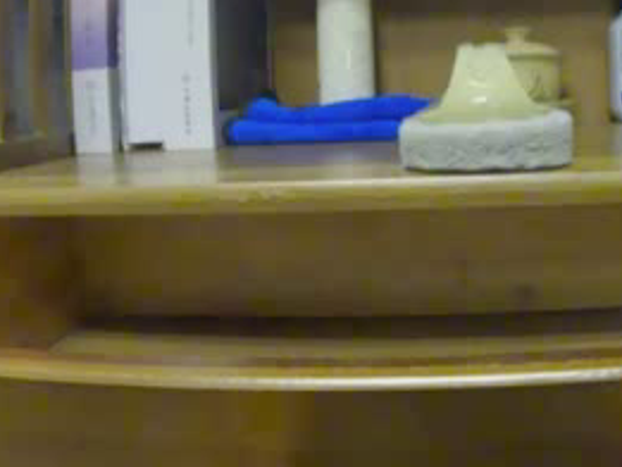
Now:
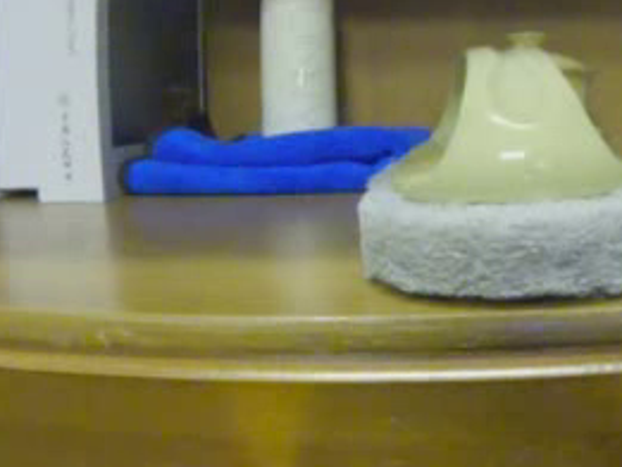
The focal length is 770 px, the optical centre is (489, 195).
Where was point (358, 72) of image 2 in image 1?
[391, 58]
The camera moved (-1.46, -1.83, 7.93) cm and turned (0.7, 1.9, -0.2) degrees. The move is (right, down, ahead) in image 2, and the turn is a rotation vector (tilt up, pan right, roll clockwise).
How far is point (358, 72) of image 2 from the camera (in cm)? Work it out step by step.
Match in image 1: (391, 58)
Lens distortion: too large to triangulate
Estimated depth ≈ 54.5 cm
